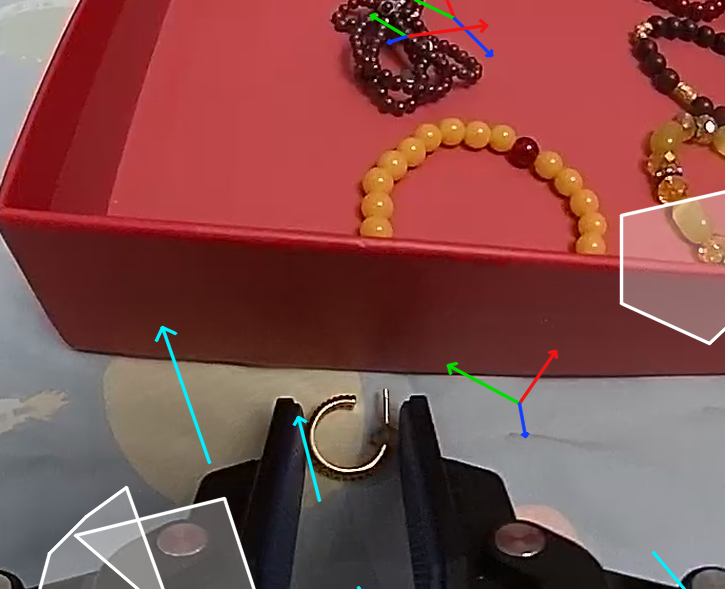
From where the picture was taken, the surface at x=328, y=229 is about 0.153 m away.
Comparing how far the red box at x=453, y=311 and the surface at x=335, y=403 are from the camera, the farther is the surface at x=335, y=403.
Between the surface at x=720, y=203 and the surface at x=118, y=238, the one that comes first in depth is the surface at x=118, y=238.
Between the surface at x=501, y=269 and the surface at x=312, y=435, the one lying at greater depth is the surface at x=312, y=435.
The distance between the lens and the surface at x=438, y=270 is 0.099 m.
